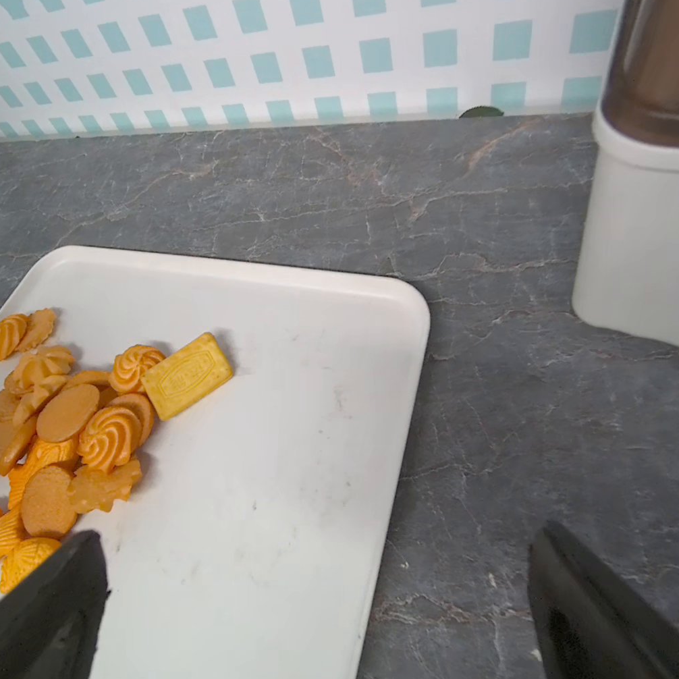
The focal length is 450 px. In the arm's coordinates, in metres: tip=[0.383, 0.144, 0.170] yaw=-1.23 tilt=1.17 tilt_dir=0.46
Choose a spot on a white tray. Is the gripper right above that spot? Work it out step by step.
White tray: at (242, 541)
Where the gripper would land: (402, 649)
Offset right in the picture ≈ -0.085 m
Offset up in the picture ≈ 0.047 m
Picture right, in the arm's axes = (cos(yaw), sin(yaw)) = (cos(-1.23), sin(-1.23)) = (0.334, -0.942)
Picture up, in the arm's axes = (-sin(yaw), cos(yaw)) = (0.942, 0.334)
Move = offset right * picture right + offset up * picture up = -0.085 * (0.334, -0.942) + 0.047 * (0.942, 0.334) = (0.016, 0.096) m
New position = tip + move = (0.383, 0.144) + (0.016, 0.096) = (0.399, 0.240) m
Length of the move = sqrt(0.016^2 + 0.096^2) = 0.097 m
Lined up (within 0.02 m)? 0.097 >= 0.02, so no
